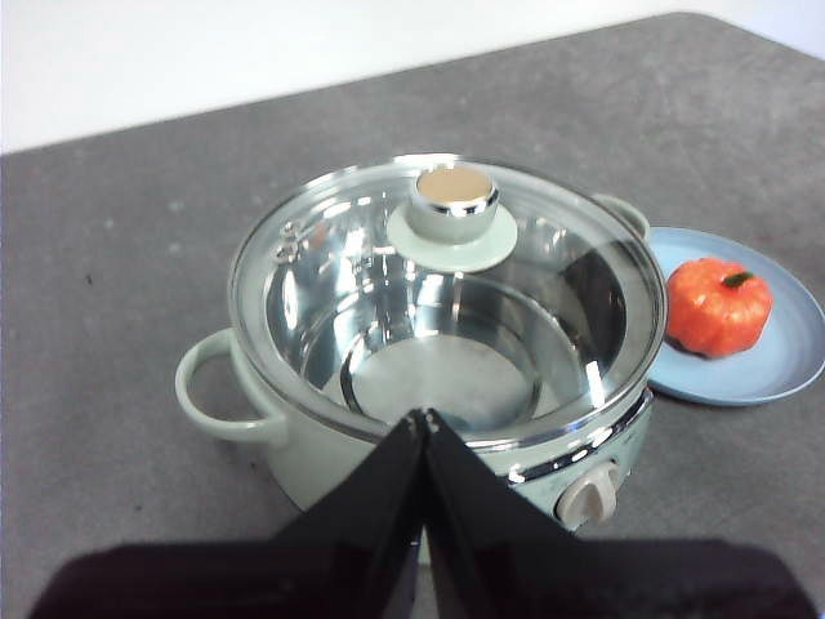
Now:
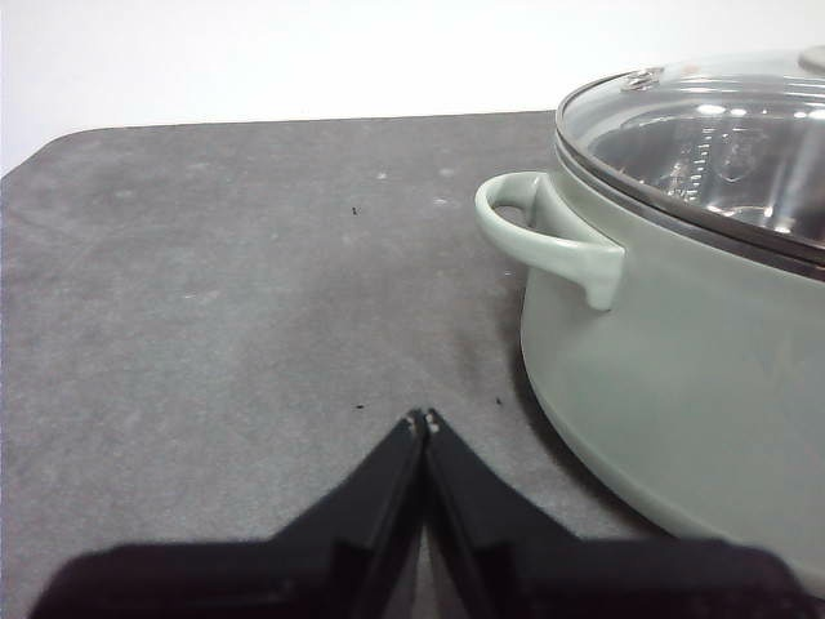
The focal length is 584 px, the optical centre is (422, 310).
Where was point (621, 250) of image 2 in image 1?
[283, 419]
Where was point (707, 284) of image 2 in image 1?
[332, 444]
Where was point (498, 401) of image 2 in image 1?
[252, 466]
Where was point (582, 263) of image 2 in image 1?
[259, 432]
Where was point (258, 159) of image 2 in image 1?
out of view
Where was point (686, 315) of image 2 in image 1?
[329, 457]
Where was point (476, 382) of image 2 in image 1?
[232, 452]
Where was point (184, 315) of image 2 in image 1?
out of view
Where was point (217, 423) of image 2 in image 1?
[16, 564]
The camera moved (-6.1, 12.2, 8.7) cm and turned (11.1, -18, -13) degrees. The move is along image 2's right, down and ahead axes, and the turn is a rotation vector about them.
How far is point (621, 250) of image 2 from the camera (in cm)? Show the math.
Same point in image 1: (283, 419)
Lens distortion: small
Corrected for the turn = (283, 419) rotated by (-11.1, 18, 13) degrees = (431, 522)
Disparity in y = 522 - 250 = 272 px
Pixels from centre = 522 - 310 = 212 px
Depth = (focal length * move down - pixels from centre * move ahead) / disparity = (584 * 12.2 - 212 * 8.7) / 272 = (7124.8 - 1844.4) / 272 = 5280.4 / 272 = 19.4 cm
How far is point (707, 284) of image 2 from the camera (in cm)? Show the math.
Same point in image 1: (332, 444)
Lens distortion: small
Corrected for the turn = (332, 444) rotated by (-11.1, 18, 13) degrees = (473, 564)
Disparity in y = 564 - 284 = 280 px
Pixels from centre = 564 - 310 = 254 px
Depth = (focal length * move down - pixels from centre * move ahead) / disparity = (584 * 12.2 - 254 * 8.7) / 280 = (7124.8 - 2209.8) / 280 = 4915 / 280 = 17.6 cm
